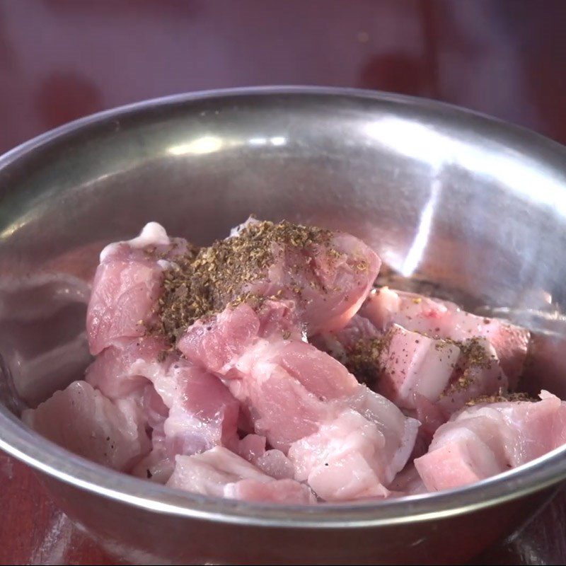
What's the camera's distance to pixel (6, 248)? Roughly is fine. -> 47 cm from the camera.
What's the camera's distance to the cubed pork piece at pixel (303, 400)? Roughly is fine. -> 42 cm from the camera.
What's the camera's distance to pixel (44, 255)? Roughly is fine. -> 48 cm from the camera.
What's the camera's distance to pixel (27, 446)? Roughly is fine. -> 37 cm from the camera.
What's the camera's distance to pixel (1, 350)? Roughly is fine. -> 45 cm from the camera.
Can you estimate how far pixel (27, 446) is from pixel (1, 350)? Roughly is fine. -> Best guess: 9 cm.
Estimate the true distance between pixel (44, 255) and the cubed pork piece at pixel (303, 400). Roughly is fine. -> Roughly 12 cm.
